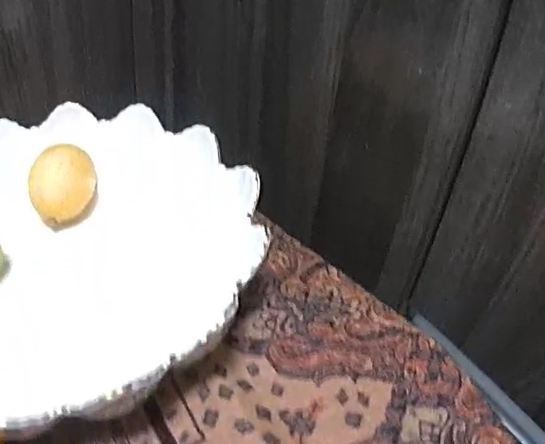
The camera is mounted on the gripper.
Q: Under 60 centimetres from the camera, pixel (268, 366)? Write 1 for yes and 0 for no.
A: 1
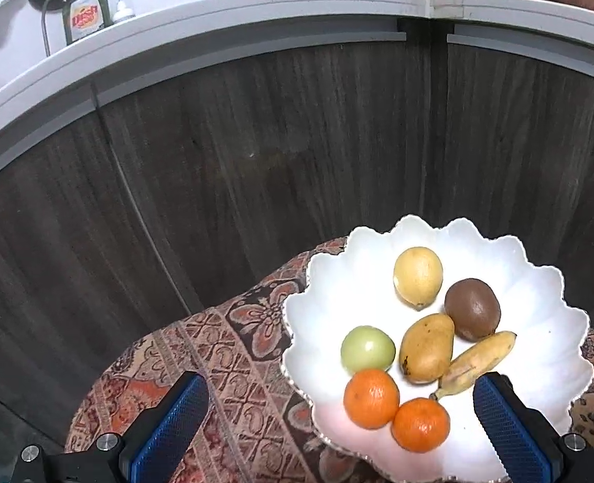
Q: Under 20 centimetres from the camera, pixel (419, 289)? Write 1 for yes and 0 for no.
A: 0
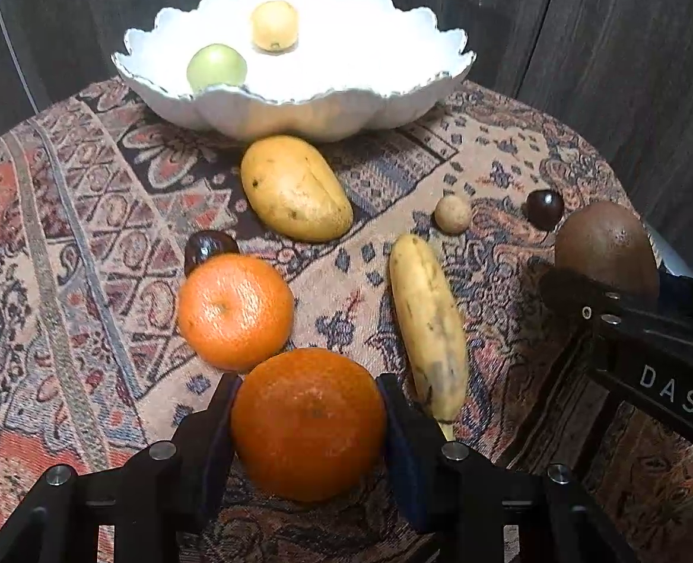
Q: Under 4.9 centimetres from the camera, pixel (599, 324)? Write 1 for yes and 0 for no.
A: 0
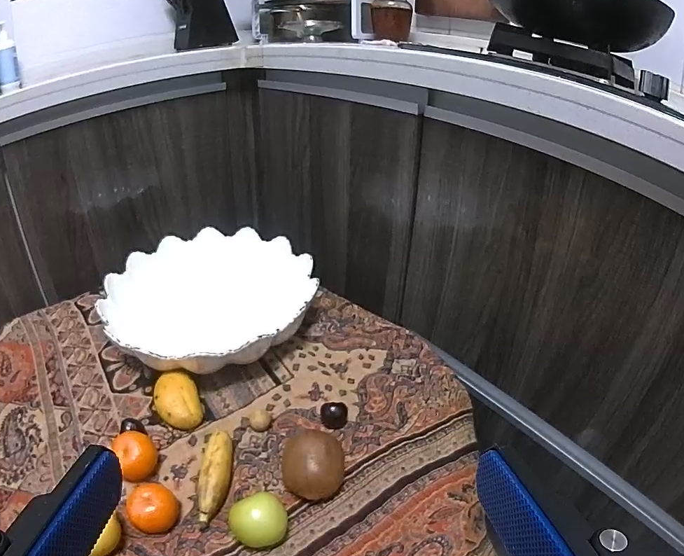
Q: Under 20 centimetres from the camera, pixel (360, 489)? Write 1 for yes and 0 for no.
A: 0
